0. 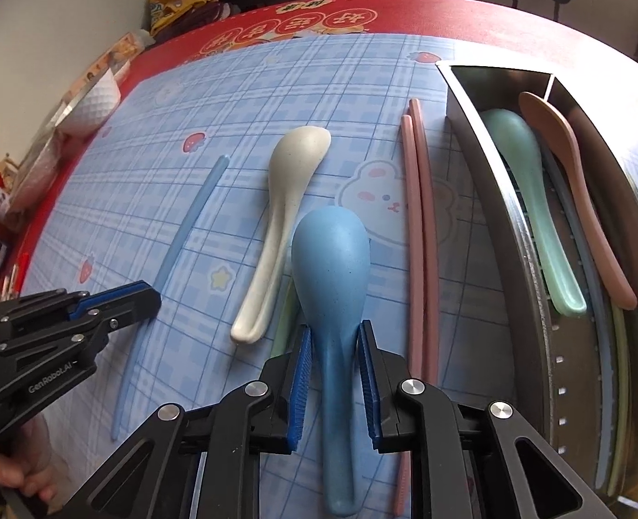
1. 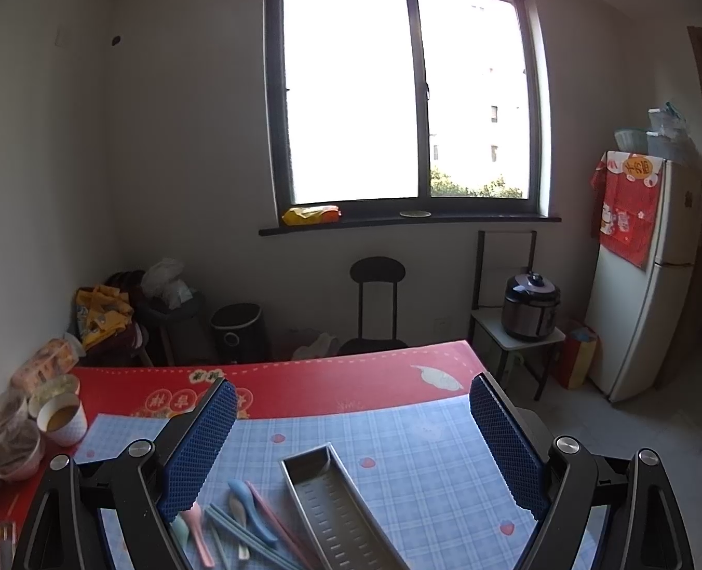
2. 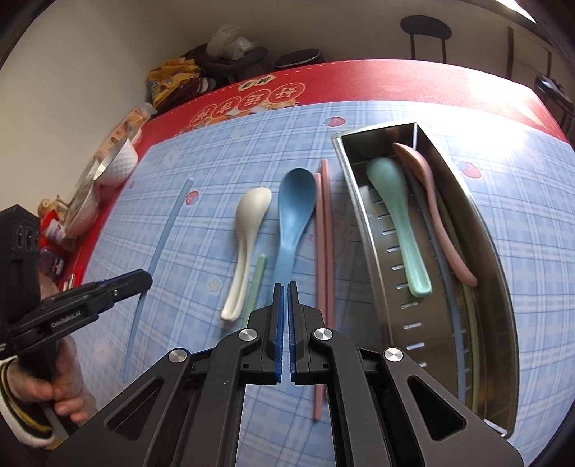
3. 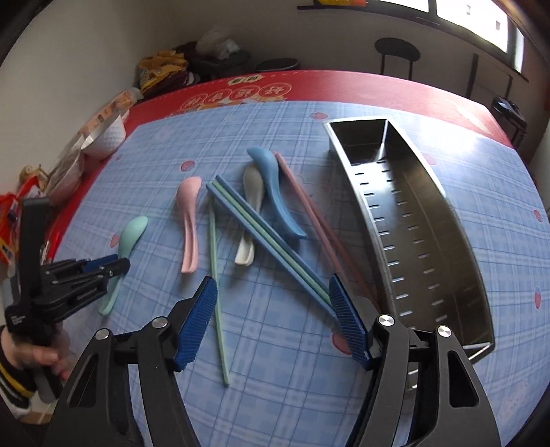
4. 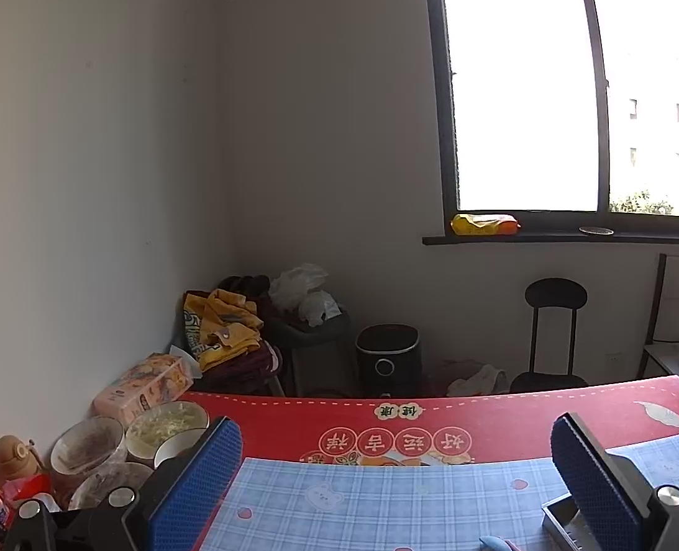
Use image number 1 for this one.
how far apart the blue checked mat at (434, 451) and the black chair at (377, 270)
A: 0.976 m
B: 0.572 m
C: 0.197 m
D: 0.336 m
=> A
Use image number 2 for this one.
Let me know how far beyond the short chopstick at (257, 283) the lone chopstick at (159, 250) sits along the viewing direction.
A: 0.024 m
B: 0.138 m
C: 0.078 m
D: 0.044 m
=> C
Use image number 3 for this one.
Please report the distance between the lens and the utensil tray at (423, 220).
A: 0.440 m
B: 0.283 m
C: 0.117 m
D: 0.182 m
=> D
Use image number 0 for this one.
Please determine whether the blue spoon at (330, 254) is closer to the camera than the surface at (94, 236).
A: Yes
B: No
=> A
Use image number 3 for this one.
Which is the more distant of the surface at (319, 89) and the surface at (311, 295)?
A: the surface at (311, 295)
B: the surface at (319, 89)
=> B
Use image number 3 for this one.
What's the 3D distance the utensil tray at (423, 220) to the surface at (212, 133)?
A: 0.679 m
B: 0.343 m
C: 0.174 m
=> B
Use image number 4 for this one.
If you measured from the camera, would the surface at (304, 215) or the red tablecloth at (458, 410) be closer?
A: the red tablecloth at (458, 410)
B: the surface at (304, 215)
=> A
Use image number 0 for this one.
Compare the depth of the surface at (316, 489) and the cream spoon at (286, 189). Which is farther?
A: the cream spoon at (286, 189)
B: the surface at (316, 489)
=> A
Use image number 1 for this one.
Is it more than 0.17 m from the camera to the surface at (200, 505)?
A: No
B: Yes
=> B
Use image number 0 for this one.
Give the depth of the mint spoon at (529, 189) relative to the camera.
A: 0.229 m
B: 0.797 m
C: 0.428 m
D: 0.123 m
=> D
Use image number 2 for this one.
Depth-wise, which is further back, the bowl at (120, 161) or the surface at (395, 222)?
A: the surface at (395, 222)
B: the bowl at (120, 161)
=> B
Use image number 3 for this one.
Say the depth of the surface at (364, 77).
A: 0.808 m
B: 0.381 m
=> B
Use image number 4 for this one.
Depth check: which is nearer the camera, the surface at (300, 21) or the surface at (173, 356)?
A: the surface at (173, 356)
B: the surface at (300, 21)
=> A
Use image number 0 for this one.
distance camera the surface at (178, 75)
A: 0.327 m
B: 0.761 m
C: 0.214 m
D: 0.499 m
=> A
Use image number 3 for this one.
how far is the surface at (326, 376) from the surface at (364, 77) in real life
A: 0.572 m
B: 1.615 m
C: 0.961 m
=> A
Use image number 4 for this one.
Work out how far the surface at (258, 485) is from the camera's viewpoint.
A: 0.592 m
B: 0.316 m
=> A
